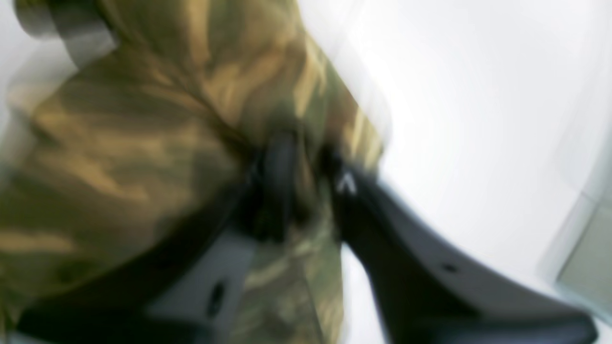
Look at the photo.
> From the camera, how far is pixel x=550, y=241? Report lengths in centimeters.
Roughly 29 centimeters.
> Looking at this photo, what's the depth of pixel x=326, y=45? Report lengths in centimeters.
Roughly 22 centimeters.
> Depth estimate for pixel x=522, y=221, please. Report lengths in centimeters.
Roughly 28 centimeters.
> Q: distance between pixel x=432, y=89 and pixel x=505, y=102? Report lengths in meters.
Roughly 0.08 meters.
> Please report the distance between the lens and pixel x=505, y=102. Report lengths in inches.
Roughly 10 inches.
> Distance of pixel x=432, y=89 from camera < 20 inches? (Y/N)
Y.
